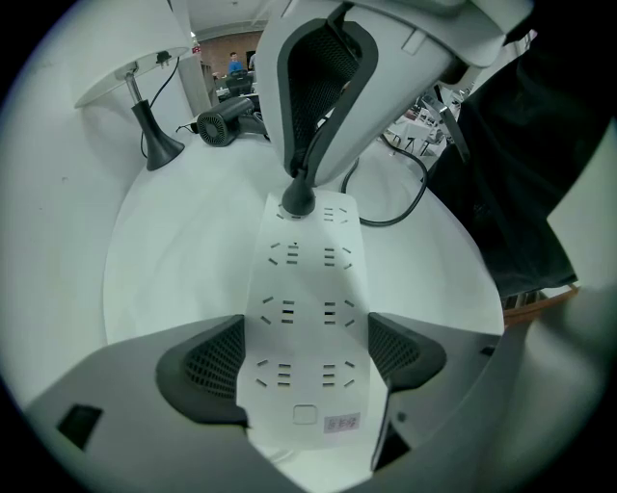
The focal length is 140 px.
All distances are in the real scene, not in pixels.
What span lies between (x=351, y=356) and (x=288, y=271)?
0.08m

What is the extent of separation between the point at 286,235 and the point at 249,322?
0.07m

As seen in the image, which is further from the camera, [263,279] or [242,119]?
[242,119]

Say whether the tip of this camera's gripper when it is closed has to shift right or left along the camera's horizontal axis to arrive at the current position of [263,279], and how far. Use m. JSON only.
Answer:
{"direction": "left", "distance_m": 0.041}

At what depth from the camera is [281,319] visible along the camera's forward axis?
0.09m

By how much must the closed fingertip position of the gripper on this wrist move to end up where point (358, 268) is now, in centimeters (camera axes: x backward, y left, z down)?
(-0.2, -3.2, -3.6)

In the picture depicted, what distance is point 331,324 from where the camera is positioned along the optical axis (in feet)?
0.30

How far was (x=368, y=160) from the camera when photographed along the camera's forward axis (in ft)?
0.75

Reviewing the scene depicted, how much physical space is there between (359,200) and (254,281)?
0.16 metres

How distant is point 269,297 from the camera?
0.317ft

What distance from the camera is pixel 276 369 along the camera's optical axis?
0.08 metres

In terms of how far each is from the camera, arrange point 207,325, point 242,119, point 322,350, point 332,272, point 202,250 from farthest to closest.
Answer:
point 242,119 → point 202,250 → point 332,272 → point 322,350 → point 207,325

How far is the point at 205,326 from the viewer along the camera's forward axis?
0.06 meters

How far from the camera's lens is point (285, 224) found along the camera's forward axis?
122mm

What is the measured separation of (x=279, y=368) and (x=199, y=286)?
10.3 cm

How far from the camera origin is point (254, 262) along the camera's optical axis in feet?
0.35

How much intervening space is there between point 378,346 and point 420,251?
0.14m

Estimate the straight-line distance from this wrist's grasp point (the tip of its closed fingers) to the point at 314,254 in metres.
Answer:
0.05

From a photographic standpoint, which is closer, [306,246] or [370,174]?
[306,246]

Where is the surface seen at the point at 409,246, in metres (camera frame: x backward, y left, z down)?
(-0.158, -0.123, 0.001)

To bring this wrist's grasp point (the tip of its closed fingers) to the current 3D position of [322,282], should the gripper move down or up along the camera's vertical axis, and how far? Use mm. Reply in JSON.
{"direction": "up", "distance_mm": 27}

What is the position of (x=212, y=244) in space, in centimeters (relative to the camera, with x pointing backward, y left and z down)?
(-13.7, 10.1, -0.2)

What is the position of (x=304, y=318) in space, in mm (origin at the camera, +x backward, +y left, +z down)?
(-92, 3, 49)

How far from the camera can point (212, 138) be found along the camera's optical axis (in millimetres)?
199

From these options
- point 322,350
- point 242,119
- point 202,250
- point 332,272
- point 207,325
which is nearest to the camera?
point 207,325

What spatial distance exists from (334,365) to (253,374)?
5.3cm

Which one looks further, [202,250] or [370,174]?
[370,174]
